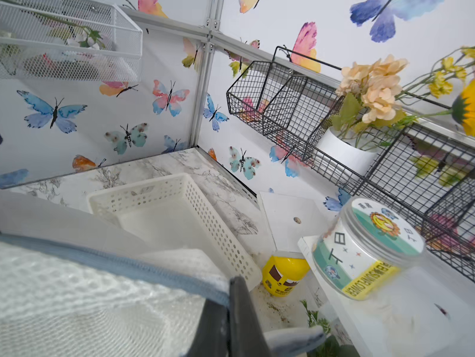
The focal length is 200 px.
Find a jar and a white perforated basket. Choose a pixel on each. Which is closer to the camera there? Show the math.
Jar: at (370, 244), depth ~ 20.5 cm
White perforated basket: at (25, 41), depth ~ 30.8 cm
Compare the depths: 20.5 < 30.8
Closer: jar
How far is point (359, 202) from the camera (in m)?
0.244
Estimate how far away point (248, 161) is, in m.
0.729
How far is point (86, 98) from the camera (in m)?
0.568
